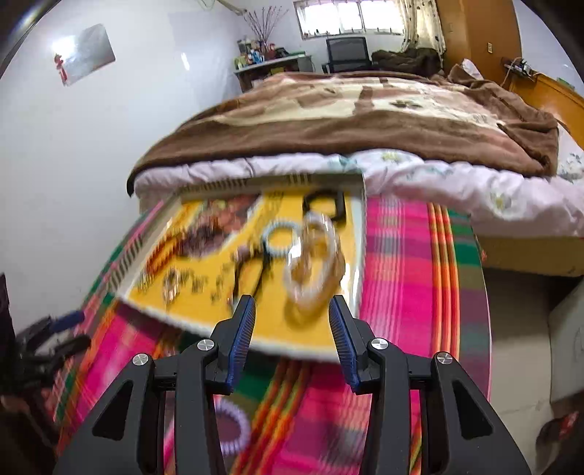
Distance of point (375, 265) relative to point (179, 266)?
(A) 243 mm
(B) 142 mm
(C) 414 mm
A

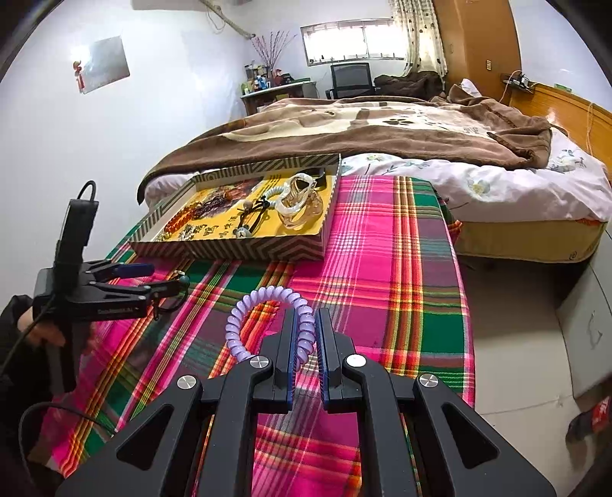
Distance of point (304, 64) relative to point (409, 385)?
(A) 1952 mm
(B) 2985 mm
B

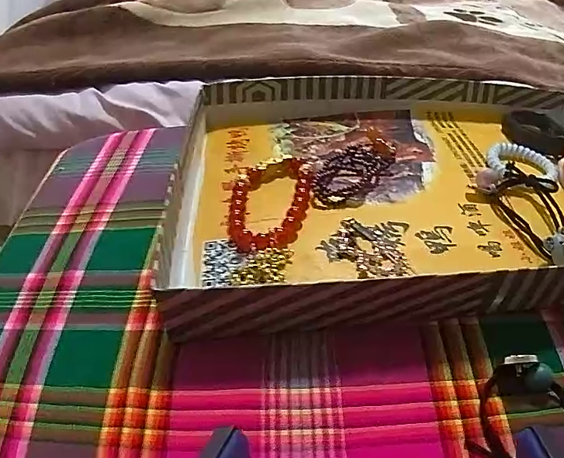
Distance of point (122, 390) relative to point (562, 405)?
(A) 94 mm
(B) 409 mm
(C) 196 mm
(D) 854 mm
C

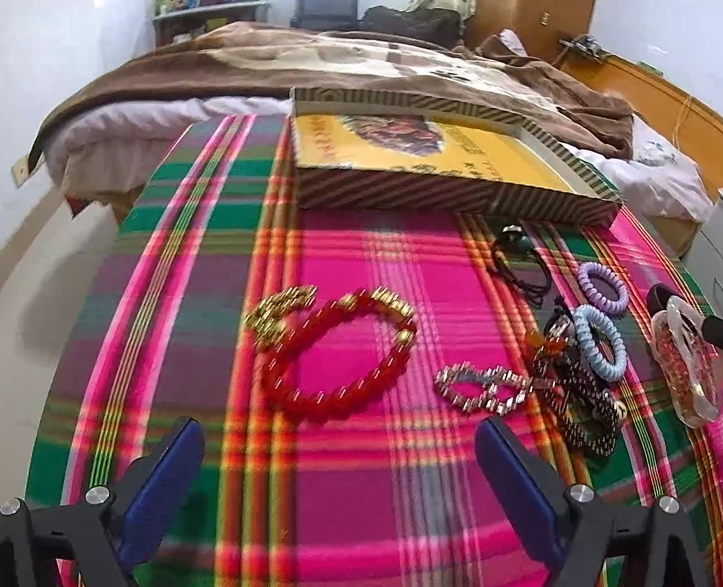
Distance of point (273, 150) relative to point (320, 254)?
(A) 162 mm
(B) 248 mm
A

